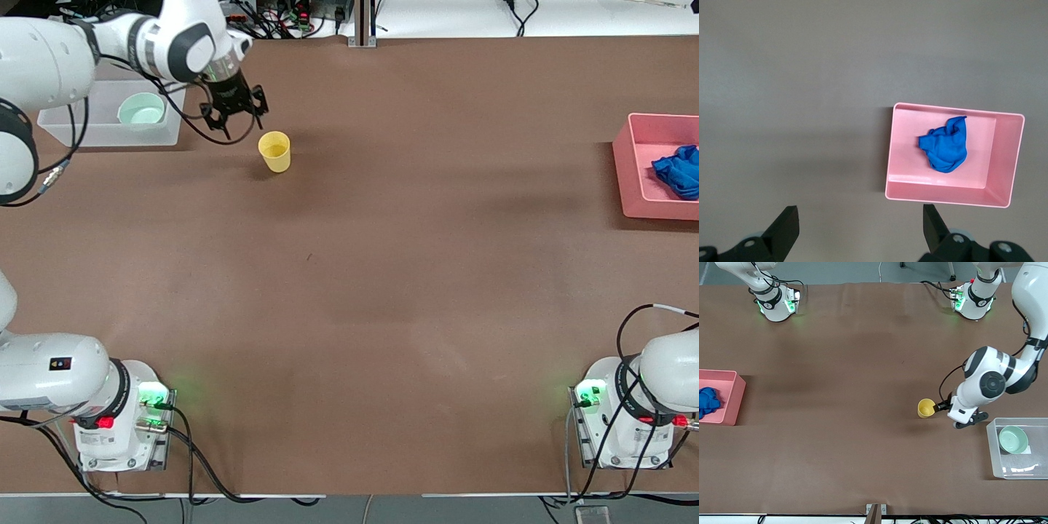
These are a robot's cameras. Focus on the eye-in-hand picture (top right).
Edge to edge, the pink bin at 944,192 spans 33cm.
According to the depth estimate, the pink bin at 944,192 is 59cm from the camera.
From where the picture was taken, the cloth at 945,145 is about 57cm away.
